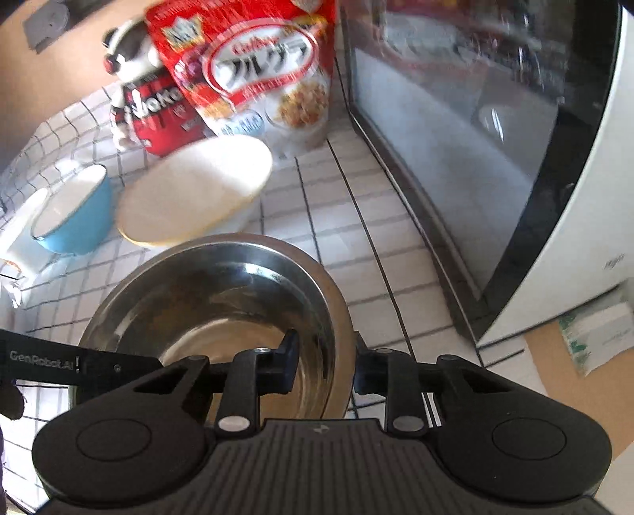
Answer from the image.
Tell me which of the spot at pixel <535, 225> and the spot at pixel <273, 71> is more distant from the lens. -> the spot at pixel <273, 71>
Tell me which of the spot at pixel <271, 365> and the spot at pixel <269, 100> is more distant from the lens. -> the spot at pixel <269, 100>
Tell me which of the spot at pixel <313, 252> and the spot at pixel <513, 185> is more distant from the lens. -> the spot at pixel <313, 252>
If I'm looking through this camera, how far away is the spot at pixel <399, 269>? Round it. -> about 23 centimetres
